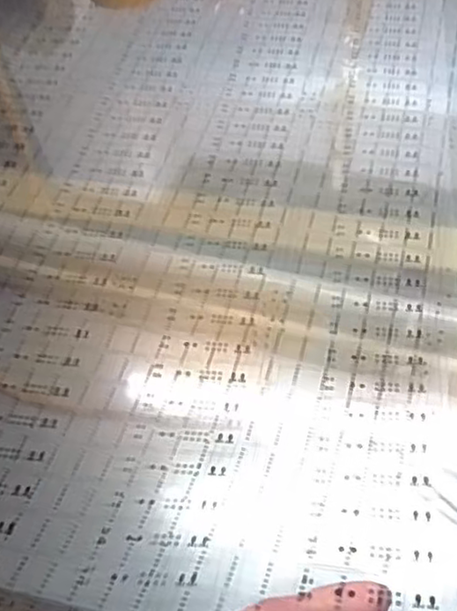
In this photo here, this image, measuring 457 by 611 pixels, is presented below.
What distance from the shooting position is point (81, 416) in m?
0.345

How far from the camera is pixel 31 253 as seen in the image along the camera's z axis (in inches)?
16.18

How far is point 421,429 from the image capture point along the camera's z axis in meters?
0.310

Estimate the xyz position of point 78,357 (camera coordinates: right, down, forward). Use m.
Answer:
(-0.082, 0.028, 0.367)

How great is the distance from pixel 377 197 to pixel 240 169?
0.308 ft

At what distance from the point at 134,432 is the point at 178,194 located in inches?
6.54

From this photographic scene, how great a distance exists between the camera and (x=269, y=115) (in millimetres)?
467

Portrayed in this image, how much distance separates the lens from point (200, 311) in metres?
0.377

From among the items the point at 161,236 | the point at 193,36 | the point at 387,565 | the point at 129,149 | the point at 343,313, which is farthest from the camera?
the point at 193,36

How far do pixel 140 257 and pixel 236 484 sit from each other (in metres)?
0.159

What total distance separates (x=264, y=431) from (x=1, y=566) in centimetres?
12.9

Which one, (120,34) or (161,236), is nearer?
(161,236)

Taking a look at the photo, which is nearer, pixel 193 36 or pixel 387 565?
pixel 387 565

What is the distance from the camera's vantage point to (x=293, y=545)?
0.274m

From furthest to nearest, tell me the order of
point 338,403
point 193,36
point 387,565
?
1. point 193,36
2. point 338,403
3. point 387,565

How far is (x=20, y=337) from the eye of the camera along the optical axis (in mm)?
377

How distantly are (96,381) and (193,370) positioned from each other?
2.05 inches

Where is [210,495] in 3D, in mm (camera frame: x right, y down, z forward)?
(-8, 85, 302)

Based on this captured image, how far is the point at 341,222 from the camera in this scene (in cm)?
40.5

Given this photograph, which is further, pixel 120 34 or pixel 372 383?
pixel 120 34

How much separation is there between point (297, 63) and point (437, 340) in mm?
266

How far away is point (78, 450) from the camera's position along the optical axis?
1.093 ft

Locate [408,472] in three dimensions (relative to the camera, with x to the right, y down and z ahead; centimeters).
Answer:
(8.0, 7.3, 29.3)
